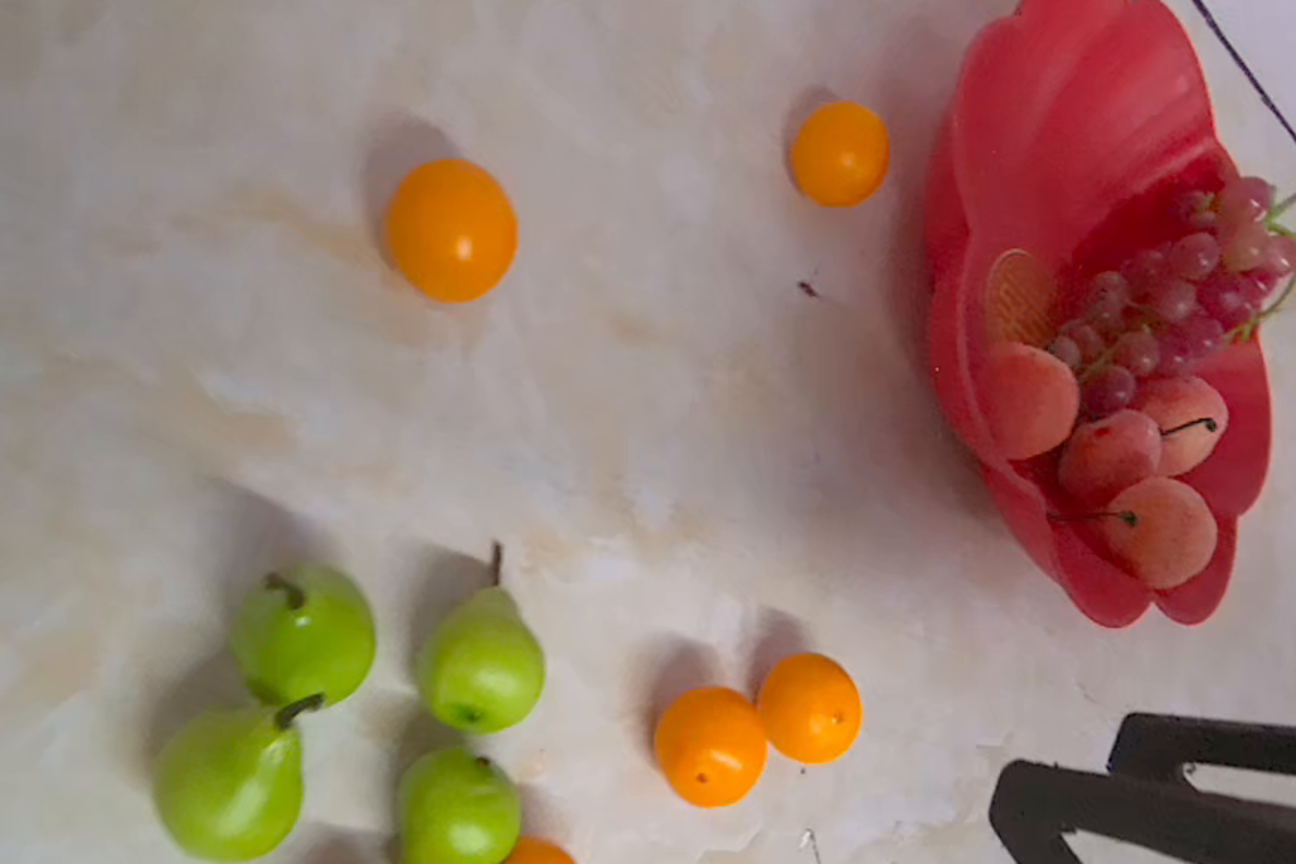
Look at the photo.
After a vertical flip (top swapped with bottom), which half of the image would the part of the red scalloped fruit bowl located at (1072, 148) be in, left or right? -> right
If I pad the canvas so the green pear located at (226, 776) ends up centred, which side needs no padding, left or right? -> right
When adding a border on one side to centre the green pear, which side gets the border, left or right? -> left
